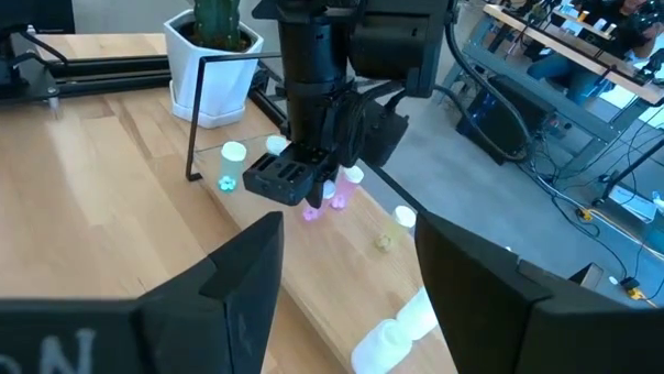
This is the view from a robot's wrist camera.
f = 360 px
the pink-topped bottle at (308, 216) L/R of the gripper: Left.
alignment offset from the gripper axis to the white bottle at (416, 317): Right by 0.093m, then down by 0.204m.
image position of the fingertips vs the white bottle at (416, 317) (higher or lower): Higher.
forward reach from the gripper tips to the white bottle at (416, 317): 0.183m.
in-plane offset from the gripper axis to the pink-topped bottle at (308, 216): Left by 0.015m, then down by 0.152m.
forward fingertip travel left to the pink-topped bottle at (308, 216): 0.300m.
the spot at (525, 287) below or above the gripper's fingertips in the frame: Below.
